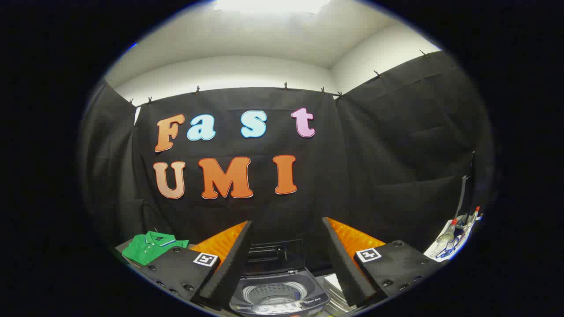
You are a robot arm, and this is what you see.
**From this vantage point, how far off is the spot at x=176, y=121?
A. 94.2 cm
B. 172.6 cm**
A

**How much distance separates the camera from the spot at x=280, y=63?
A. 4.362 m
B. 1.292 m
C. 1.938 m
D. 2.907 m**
C

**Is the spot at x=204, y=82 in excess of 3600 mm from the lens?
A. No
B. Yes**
A

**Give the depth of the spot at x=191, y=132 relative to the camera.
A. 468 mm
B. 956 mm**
B

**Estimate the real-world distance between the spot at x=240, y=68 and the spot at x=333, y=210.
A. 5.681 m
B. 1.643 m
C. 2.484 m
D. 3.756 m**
C

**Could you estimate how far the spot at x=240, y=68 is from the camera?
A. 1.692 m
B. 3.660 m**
A

